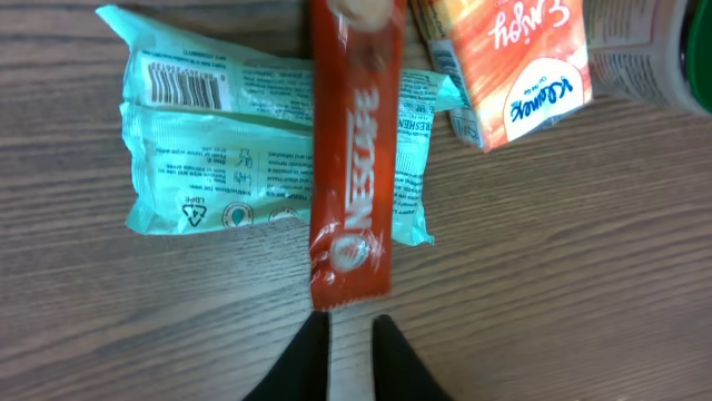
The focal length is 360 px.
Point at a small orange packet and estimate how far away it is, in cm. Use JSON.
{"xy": [357, 26], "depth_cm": 10.8}
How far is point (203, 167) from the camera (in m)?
0.130
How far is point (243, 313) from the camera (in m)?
0.193
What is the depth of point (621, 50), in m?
0.124
